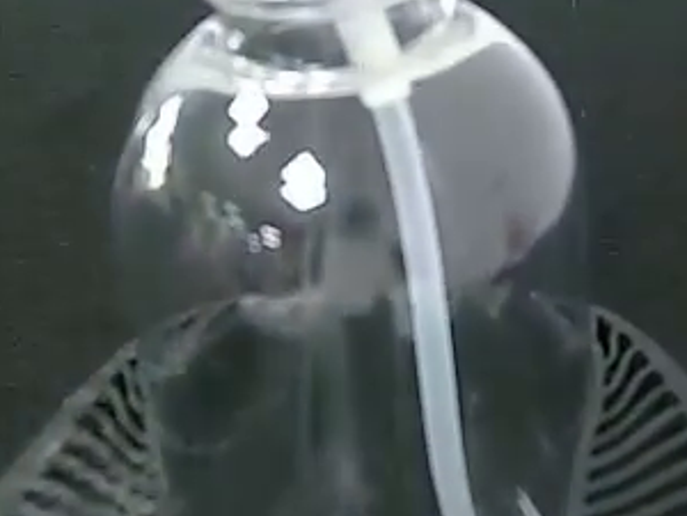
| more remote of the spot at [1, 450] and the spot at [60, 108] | spot at [60, 108] |
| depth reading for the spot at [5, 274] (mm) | 217 |
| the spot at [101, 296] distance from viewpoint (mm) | 212 |
